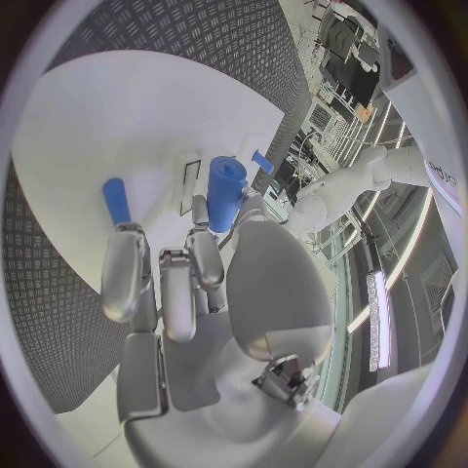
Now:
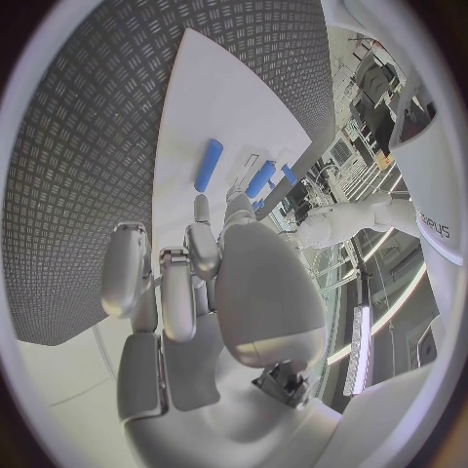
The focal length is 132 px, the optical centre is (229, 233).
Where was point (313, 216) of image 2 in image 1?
[304, 198]
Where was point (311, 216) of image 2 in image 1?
[302, 199]
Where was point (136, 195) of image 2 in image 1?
[68, 282]
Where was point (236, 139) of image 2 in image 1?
[153, 158]
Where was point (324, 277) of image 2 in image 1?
[328, 247]
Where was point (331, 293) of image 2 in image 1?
[339, 260]
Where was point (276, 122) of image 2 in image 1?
[216, 102]
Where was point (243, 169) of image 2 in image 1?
[184, 188]
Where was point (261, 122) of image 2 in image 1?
[186, 112]
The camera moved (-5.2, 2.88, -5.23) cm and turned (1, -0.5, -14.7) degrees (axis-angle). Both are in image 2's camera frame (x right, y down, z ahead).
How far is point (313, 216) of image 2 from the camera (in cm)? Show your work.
Same point in image 1: (304, 198)
Lens distortion: too large to triangulate
Estimated depth ≈ 38.3 cm
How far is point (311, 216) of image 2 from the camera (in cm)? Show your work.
Same point in image 1: (302, 199)
Lens distortion: too large to triangulate
Estimated depth ≈ 39.1 cm
